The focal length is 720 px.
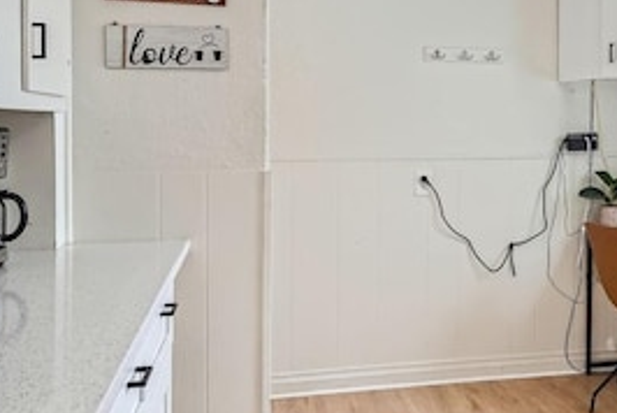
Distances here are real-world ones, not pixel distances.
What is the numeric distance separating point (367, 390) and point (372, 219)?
2.76 feet

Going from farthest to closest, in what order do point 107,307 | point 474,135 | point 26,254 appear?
point 474,135 → point 26,254 → point 107,307

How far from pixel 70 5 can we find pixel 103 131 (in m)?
0.39

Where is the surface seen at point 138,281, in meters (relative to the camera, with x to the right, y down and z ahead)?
(-0.39, 0.17, 1.85)

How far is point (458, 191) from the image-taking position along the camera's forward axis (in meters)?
3.61

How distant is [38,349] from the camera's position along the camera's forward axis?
137 cm

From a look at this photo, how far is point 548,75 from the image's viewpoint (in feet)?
11.8

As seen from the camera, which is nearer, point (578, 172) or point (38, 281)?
point (38, 281)

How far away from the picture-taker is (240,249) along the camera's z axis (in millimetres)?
2428

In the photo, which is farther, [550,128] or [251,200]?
[550,128]

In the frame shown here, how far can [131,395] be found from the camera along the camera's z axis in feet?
4.79

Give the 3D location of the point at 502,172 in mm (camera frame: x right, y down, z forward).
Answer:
(1011, -175, 3615)

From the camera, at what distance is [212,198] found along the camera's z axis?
2.41 metres

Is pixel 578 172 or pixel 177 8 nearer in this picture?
pixel 177 8

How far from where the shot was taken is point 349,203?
357cm

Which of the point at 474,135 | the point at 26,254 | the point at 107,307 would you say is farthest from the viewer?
the point at 474,135

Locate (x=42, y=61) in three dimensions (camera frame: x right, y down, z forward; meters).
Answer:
(-0.67, -0.38, 1.97)

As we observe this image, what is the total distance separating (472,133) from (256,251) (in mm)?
1617

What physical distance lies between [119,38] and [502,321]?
2.40 meters

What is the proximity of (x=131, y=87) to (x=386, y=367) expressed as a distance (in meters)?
2.01

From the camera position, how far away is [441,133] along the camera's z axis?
3.58 metres

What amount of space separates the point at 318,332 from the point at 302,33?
1.46 metres

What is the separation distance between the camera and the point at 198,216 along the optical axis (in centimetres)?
241
